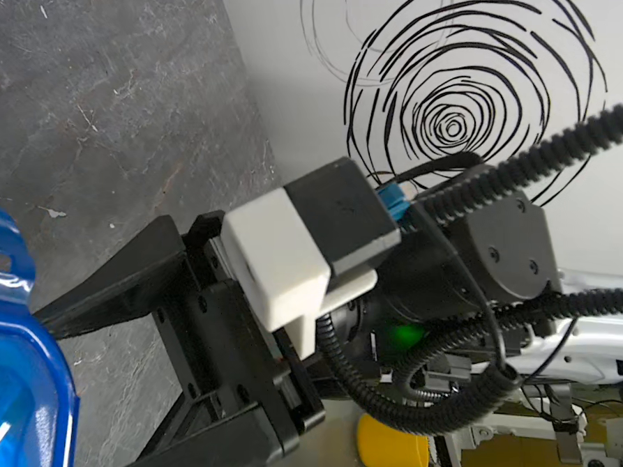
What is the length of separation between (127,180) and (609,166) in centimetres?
59.6

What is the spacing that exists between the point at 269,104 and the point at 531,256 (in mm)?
559

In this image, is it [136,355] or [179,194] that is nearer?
[136,355]

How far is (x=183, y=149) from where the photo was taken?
476 millimetres

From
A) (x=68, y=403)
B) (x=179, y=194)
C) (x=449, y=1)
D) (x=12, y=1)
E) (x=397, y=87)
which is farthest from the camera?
(x=397, y=87)

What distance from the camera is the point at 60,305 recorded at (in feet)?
0.58

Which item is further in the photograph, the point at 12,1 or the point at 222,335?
the point at 12,1

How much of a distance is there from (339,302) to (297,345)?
5.0 centimetres

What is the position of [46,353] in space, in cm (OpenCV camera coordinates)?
(-8.3, 3.6, 13.4)

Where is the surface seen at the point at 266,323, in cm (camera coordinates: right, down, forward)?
(-1.5, 2.6, 14.3)

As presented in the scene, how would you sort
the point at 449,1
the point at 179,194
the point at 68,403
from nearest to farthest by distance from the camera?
the point at 68,403, the point at 179,194, the point at 449,1

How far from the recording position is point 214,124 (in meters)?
0.55

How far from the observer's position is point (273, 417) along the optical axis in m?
0.18

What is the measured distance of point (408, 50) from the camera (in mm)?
656

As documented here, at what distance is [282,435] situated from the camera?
0.18 m

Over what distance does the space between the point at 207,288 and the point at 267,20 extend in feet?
1.86

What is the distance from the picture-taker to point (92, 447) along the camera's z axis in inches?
12.17

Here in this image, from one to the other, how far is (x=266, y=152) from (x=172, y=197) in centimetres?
24.7

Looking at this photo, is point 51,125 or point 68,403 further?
point 51,125

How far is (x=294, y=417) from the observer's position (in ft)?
0.63

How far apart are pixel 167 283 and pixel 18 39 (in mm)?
226

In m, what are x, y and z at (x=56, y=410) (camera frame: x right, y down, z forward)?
(-0.081, 0.053, 0.137)

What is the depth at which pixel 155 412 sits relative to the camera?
37.4 centimetres
